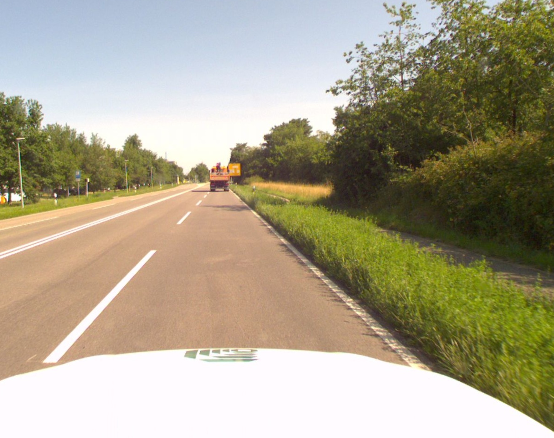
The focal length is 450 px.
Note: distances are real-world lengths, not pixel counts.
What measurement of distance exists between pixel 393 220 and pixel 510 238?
15.7 ft

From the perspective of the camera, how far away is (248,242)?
36.0 feet

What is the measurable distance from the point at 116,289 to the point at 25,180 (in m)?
38.8

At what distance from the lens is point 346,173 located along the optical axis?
73.4ft

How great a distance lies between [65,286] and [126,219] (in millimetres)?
11417

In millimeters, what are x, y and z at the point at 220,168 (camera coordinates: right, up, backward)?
(-7603, 6469, -56881)

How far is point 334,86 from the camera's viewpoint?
2401 centimetres

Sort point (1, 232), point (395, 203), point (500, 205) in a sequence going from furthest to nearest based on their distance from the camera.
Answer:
point (395, 203) > point (1, 232) > point (500, 205)

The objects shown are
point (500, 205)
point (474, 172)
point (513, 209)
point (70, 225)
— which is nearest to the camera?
point (513, 209)

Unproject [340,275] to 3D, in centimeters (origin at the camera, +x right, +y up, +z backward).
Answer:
(88, -80, -701)

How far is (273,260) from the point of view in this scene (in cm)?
861

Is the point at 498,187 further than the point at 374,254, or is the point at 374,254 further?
the point at 498,187

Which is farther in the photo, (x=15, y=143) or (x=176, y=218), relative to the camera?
(x=15, y=143)

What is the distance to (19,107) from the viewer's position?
1596 inches

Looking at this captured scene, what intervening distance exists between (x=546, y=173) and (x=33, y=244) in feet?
39.1

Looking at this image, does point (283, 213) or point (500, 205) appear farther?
point (283, 213)

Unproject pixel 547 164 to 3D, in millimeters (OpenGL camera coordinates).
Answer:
(5605, 1204, -10398)

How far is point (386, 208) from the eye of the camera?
1709 centimetres

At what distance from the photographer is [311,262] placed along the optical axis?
8.48m

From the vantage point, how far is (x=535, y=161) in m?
11.0

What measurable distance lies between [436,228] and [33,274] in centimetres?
1077

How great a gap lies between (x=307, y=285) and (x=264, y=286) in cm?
65

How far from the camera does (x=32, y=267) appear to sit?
763 cm
